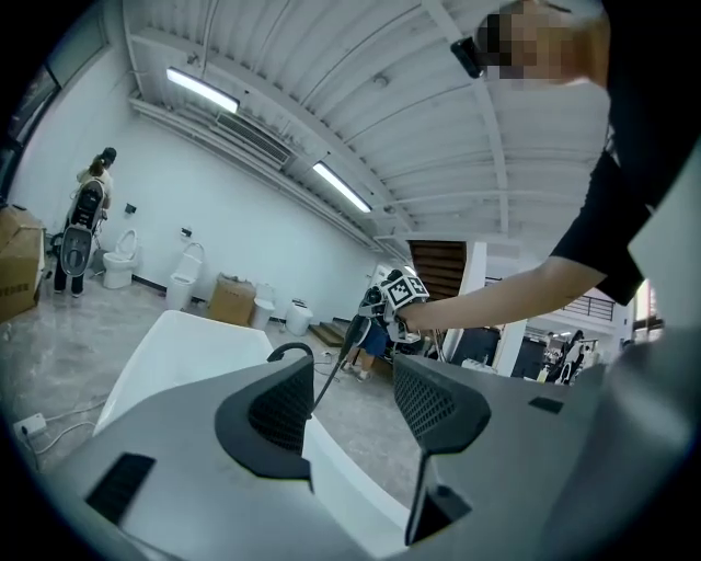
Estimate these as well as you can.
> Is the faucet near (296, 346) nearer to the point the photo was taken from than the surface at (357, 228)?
Yes.
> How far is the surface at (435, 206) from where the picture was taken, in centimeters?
246.6 centimeters.
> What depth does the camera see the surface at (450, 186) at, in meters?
1.926 meters.
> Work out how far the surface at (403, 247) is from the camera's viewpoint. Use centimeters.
421.0 centimeters.
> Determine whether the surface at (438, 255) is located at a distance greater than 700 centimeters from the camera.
No.
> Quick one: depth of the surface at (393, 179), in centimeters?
224.4 centimeters.
